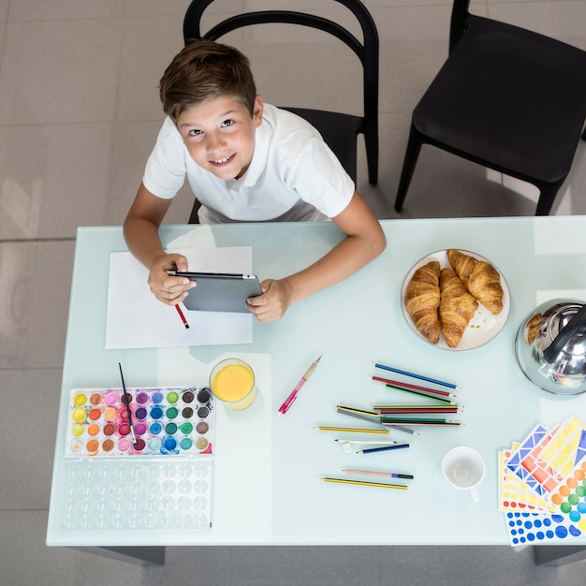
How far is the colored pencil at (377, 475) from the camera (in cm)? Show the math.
Edges: (342, 471), (414, 477)
True size across the line of sight ≈ 12.7 cm
Size in the image = √((414 - 342)² + (477 - 471)²) = 72 px
Focal length ≈ 590 px
Distance from the camera = focal length × true size / size in the image = 590 × 12.7 / 72 = 104.1 cm
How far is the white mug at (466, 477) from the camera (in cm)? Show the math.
Edges: (473, 449), (474, 502)
True size across the line of sight ≈ 9.2 cm
Size in the image = √((474 - 473)² + (502 - 449)²) = 53 px
Distance from the camera = focal length × true size / size in the image = 590 × 9.2 / 53 = 102.4 cm
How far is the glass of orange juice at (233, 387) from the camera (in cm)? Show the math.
Edges: (232, 358), (233, 410)
True size across the line of sight ≈ 9.5 cm
Size in the image = √((233 - 232)² + (410 - 358)²) = 52 px
Distance from the camera = focal length × true size / size in the image = 590 × 9.5 / 52 = 107.8 cm
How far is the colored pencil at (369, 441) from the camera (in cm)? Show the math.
Edges: (334, 441), (397, 442)
True size across the line of sight ≈ 11.4 cm
Size in the image = √((397 - 334)² + (442 - 441)²) = 63 px
Distance from the camera = focal length × true size / size in the image = 590 × 11.4 / 63 = 106.8 cm
